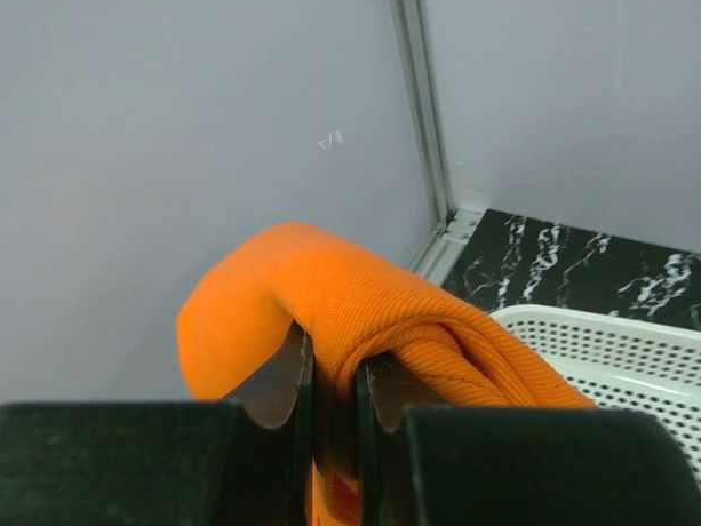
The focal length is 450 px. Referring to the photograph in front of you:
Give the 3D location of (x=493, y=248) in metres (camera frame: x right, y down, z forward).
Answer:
(0.217, -0.022, 0.680)

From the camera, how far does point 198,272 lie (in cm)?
40.3

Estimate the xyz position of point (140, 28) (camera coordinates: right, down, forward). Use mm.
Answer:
(-145, -162, 304)

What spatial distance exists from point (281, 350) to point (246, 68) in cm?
34.3

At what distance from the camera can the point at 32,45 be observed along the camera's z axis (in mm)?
258

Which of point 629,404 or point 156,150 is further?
point 629,404

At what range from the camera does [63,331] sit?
0.32 metres

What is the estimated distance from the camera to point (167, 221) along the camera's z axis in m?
0.36

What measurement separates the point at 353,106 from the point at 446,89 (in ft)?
0.54

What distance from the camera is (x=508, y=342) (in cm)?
11.3

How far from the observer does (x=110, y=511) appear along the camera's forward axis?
29mm

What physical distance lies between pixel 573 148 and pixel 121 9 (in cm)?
51.6

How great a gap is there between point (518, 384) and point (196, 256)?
13.30 inches

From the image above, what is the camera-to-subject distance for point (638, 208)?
0.58 metres

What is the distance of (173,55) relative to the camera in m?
0.33

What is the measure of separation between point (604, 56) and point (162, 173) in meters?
0.45

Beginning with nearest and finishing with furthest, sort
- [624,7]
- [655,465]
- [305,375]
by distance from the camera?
1. [655,465]
2. [305,375]
3. [624,7]

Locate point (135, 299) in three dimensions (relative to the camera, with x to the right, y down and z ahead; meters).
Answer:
(-0.175, 0.029, 0.359)

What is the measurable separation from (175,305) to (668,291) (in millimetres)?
582

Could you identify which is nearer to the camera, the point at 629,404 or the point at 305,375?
the point at 305,375

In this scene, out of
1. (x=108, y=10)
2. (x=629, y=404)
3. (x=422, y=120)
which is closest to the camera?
(x=108, y=10)

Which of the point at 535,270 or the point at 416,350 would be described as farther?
the point at 535,270

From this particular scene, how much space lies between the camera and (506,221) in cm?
70.6
